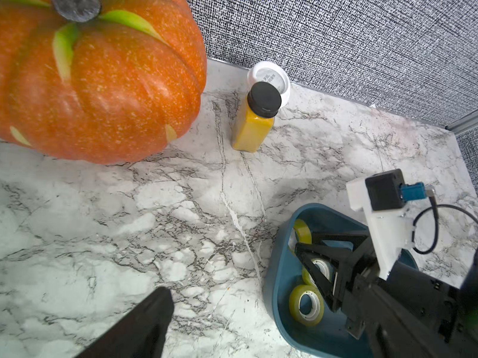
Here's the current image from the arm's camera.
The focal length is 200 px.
- move to the tape located at x=308, y=318 in tool frame: right: 0.061 m, down: 0.192 m and forward: 0.104 m
- left or right from the jaws to the pumpkin located at x=89, y=91: left
- jaw tips to the yellow bottle located at x=260, y=105 forward along the gripper's pointing direction: 0.190 m
- finger alignment to the yellow bottle located at x=260, y=105: left: 0.003 m and up: 0.057 m
